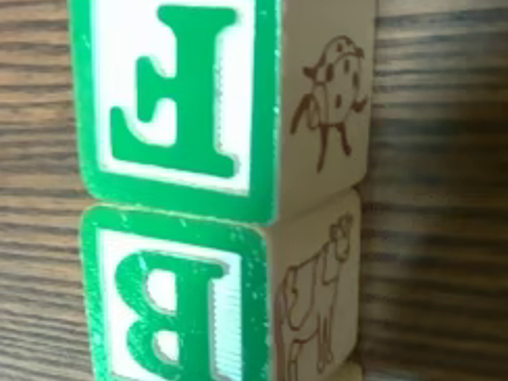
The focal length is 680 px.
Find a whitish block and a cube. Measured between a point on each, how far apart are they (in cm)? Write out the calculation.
Whitish block: pixel (219, 296), depth ≈ 8.6 cm
Cube: pixel (223, 42), depth ≈ 7.6 cm
Difference in the image plane ≈ 2.9 cm
Depth difference = 8.6 − 7.6 = 1.0 cm
Straight-line distance = √(difference in the image plane² + depth difference²) = √(2.9² + 1.0²) = 3.1 cm
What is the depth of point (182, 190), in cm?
8.4
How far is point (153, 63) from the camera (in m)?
0.08
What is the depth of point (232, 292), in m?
0.09
